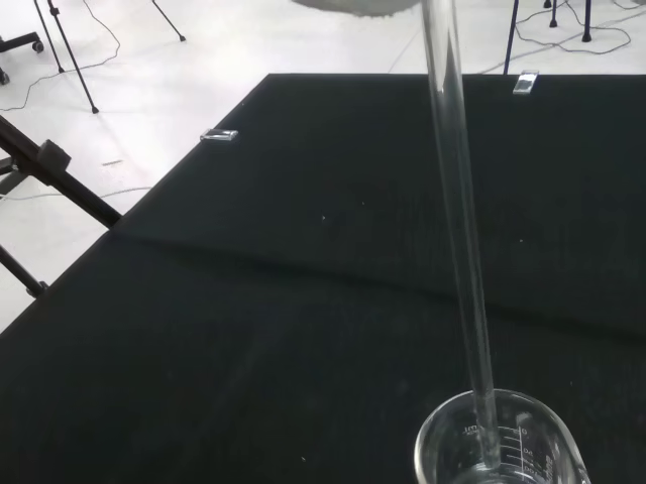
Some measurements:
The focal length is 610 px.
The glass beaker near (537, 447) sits 11.6 in from the camera.
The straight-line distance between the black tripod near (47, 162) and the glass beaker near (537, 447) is 20.7 in.
